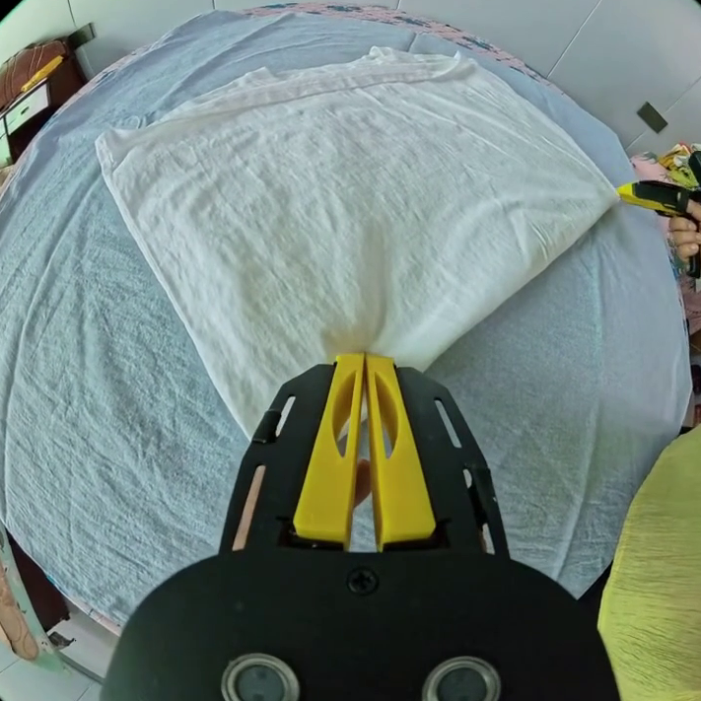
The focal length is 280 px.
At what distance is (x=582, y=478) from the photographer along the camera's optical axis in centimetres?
21.9

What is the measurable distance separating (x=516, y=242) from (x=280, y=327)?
0.265 m

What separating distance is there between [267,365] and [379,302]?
10.6 centimetres

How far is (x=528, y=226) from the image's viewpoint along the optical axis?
0.893 feet

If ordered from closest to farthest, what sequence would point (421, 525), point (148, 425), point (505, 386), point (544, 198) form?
point (421, 525) → point (148, 425) → point (505, 386) → point (544, 198)

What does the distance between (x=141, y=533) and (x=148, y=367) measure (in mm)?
150

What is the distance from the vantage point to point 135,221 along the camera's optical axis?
0.767ft

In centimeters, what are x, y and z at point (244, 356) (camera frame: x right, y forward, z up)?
(-8.2, 20.6, -0.4)

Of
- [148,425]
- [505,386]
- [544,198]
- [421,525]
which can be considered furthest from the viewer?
[544,198]

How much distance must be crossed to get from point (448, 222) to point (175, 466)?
0.345 meters

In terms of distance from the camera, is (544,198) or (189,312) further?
(544,198)

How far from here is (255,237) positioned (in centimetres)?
23.6

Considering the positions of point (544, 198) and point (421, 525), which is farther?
point (544, 198)

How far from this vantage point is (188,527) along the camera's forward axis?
17.9cm

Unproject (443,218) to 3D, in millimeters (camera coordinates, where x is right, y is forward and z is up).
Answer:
(97, 267, 141)

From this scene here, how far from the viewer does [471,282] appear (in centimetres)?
25.0

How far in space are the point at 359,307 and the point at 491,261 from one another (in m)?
0.152

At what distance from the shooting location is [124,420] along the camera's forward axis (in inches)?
7.55

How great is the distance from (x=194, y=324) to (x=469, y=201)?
12.27 inches

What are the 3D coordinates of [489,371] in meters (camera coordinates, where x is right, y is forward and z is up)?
(0.128, 0.235, -0.018)

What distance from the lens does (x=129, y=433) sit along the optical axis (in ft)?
0.623

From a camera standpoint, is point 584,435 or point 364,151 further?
point 364,151

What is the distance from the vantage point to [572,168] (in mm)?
327
